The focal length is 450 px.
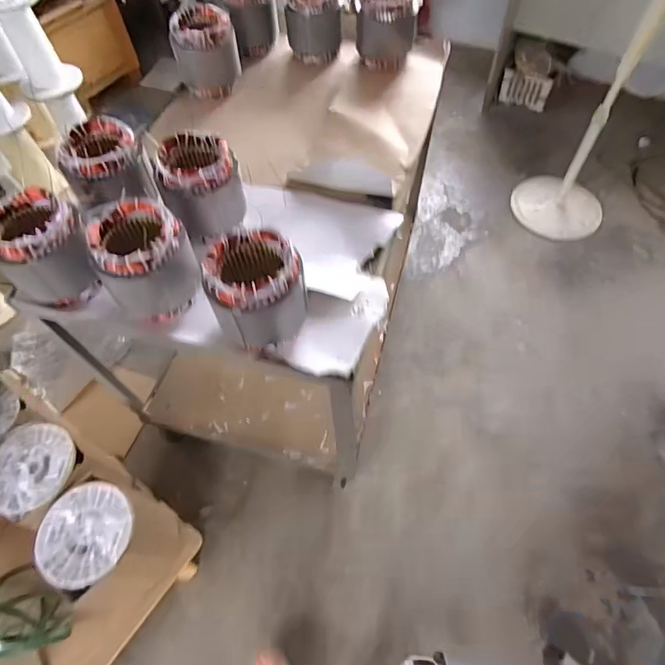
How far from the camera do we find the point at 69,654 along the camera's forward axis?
1.147 meters

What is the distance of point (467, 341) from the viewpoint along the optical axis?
176.6 cm

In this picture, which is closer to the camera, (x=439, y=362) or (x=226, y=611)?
(x=226, y=611)

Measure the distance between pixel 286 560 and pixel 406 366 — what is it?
30.04 inches

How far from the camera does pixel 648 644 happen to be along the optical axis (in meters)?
1.251

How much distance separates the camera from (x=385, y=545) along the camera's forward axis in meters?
1.339

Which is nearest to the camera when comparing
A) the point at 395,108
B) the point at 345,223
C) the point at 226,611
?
the point at 345,223

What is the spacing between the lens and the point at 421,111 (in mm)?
1147

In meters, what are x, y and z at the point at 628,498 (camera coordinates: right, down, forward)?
(0.951, 0.534, 1.447)

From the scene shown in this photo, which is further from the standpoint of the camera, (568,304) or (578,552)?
(568,304)

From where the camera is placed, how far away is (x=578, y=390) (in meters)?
1.655

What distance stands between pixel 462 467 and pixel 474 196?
1397mm

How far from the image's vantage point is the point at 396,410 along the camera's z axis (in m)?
1.640

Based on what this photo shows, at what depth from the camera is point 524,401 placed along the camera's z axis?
5.385 ft

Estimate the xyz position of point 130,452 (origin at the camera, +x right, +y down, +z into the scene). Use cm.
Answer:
(-69.0, 41.0, 154.0)

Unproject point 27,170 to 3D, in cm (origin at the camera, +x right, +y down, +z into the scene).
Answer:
(-117.2, -62.3, 172.9)

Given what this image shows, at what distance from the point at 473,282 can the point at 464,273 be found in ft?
0.194

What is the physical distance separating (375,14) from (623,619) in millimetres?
1804

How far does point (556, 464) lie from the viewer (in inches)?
59.15

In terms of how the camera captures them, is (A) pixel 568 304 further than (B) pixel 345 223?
Yes

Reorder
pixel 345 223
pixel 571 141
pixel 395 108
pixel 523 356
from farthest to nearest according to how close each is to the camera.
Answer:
pixel 571 141, pixel 523 356, pixel 395 108, pixel 345 223

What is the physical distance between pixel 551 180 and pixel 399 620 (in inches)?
81.81

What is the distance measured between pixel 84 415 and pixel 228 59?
131.9 cm
